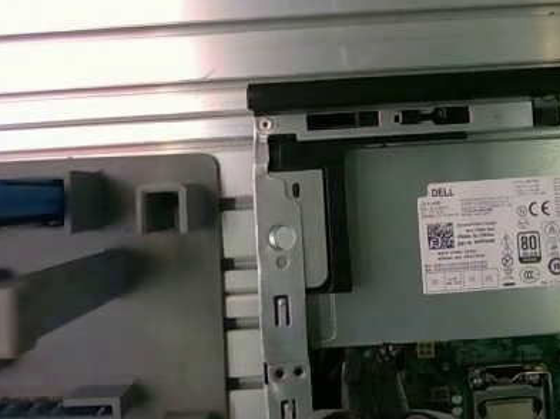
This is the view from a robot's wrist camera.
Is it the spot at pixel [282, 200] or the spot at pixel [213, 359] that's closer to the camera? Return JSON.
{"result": "spot at pixel [282, 200]"}
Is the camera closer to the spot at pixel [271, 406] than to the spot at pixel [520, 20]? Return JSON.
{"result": true}
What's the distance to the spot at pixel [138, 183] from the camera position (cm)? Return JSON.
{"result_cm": 38.3}
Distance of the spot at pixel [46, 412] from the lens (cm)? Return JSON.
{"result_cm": 37.0}
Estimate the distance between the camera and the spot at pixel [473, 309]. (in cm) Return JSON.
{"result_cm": 21.4}
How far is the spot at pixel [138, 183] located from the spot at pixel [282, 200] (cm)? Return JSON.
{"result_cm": 20.1}
